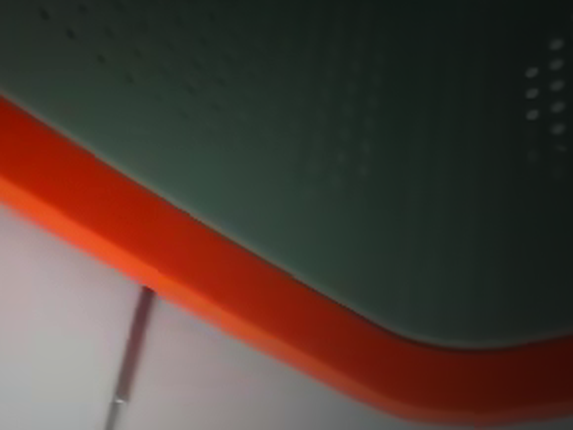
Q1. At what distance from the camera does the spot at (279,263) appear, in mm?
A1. 373 mm

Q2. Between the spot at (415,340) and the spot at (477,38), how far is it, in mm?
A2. 133 mm

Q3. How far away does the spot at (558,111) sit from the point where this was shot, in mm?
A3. 434 mm

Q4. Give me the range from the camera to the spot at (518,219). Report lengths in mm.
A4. 419 mm

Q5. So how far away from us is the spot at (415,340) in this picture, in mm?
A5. 404 mm

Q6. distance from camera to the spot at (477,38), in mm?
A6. 467 mm

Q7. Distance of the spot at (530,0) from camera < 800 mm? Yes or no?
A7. yes

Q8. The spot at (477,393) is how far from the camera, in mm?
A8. 397 mm

